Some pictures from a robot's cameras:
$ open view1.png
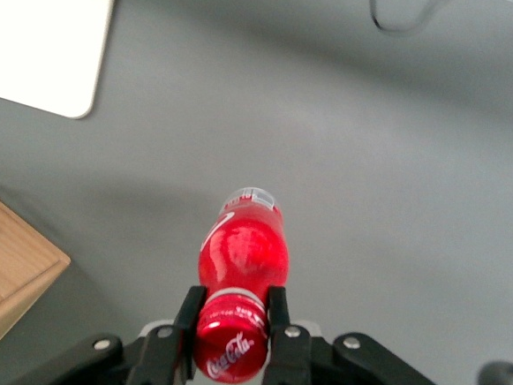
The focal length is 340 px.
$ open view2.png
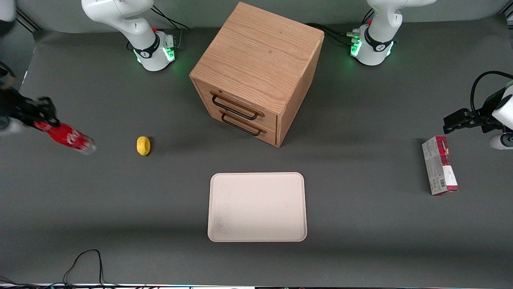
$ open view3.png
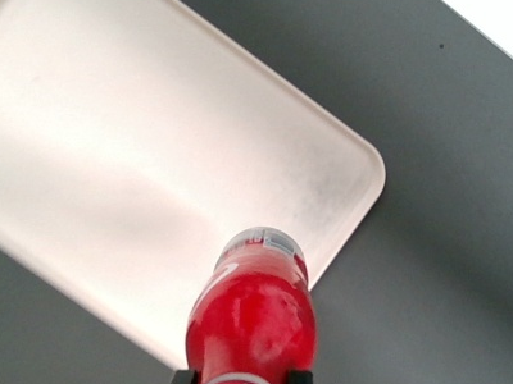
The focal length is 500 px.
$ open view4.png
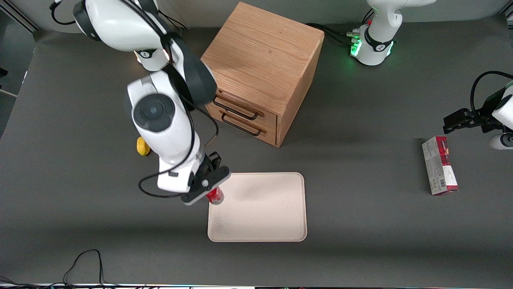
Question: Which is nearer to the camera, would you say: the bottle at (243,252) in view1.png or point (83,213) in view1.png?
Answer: The bottle at (243,252) in view1.png is the nearer one.

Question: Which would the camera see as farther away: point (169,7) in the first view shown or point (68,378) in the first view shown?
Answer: Point (169,7) in the first view shown is the more distant one.

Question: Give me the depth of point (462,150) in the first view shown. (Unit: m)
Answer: Roughly 0.635 m from the viewpoint.

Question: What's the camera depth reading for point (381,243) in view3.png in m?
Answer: Somewhere near 0.465 m.

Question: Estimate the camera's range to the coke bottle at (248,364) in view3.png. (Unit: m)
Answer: Close to 0.140 m.

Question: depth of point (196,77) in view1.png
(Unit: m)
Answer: That's 0.586 m.

